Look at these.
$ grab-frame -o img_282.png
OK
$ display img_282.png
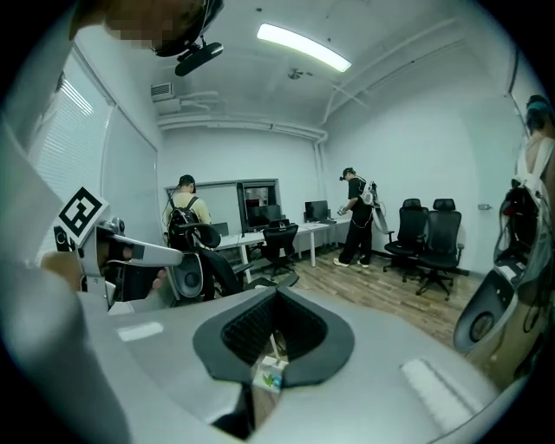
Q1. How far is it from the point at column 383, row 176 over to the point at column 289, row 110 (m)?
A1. approximately 2.42 meters

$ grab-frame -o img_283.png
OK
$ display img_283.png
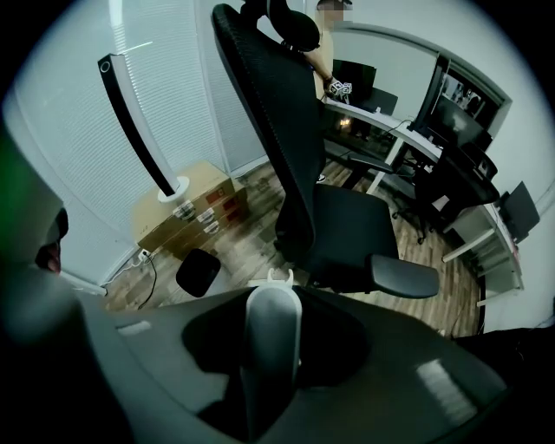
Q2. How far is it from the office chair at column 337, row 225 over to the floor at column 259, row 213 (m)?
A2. approximately 0.73 meters

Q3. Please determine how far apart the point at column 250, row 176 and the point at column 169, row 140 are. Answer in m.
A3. approximately 0.86 meters

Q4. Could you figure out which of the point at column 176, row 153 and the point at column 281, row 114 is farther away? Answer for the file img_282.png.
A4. the point at column 281, row 114

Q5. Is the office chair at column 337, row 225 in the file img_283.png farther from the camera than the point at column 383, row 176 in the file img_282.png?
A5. nope

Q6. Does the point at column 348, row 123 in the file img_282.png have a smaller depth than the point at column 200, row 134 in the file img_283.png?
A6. nope

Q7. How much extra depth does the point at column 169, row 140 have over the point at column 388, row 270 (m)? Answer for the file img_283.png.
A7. approximately 0.46 meters

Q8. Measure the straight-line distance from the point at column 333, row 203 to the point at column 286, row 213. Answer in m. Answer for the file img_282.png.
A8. approximately 1.28 meters

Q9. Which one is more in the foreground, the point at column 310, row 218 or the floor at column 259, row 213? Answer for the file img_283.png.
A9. the point at column 310, row 218

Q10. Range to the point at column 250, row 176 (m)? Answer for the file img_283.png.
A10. approximately 1.40 meters

